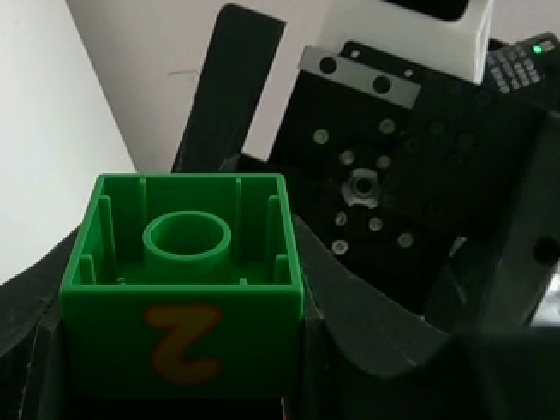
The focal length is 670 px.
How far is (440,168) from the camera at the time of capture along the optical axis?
0.753 feet

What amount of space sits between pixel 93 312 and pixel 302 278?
0.03 meters

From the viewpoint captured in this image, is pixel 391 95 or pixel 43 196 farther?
pixel 43 196

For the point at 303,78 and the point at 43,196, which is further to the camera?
the point at 43,196

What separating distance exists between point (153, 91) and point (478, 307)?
0.71 meters

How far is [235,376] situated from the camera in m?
0.10

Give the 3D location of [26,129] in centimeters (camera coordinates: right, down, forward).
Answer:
(-24.2, -7.7, 62.0)

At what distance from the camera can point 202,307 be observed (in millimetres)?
91

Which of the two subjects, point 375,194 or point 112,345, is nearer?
point 112,345

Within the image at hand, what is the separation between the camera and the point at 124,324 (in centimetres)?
9.2

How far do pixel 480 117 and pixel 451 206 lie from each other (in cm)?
3.1

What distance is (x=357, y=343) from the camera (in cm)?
7.7

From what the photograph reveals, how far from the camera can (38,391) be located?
8.0 centimetres

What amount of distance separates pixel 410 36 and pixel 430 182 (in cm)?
5.2

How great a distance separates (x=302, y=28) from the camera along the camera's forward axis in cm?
79.9

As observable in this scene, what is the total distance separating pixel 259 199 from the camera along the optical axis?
119 millimetres

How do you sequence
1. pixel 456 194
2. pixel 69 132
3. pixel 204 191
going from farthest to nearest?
pixel 69 132
pixel 456 194
pixel 204 191

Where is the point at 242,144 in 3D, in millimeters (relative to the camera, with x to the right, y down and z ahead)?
(-13, -22, 220)

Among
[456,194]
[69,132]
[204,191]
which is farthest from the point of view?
[69,132]

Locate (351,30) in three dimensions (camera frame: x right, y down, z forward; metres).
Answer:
(0.026, -0.065, 0.238)

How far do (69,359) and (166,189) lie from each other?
0.03 m

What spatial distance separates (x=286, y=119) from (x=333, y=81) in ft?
0.07

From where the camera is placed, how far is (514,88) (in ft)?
0.92
